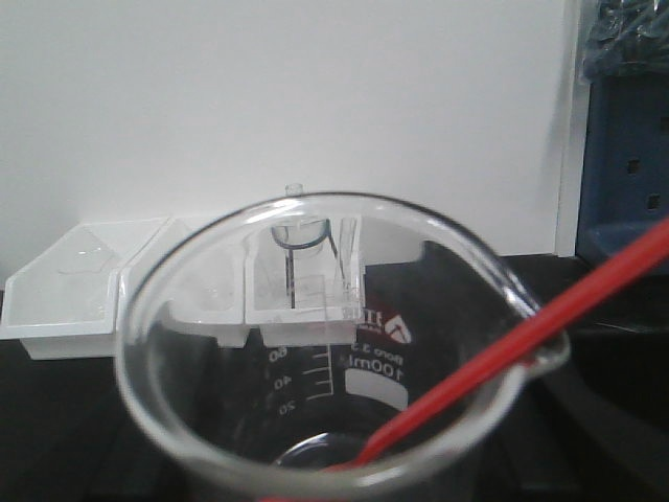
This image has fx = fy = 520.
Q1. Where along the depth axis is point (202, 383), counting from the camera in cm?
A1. Around 10.8 cm

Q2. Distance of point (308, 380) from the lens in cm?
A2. Around 13.1 cm

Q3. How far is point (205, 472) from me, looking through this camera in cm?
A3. Around 7.6 cm

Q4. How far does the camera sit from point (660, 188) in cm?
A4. Around 73.4 cm

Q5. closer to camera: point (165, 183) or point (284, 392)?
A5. Point (284, 392)

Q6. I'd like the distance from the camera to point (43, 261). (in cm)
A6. Around 74.7 cm

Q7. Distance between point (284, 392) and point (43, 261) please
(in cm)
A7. Around 73.8 cm

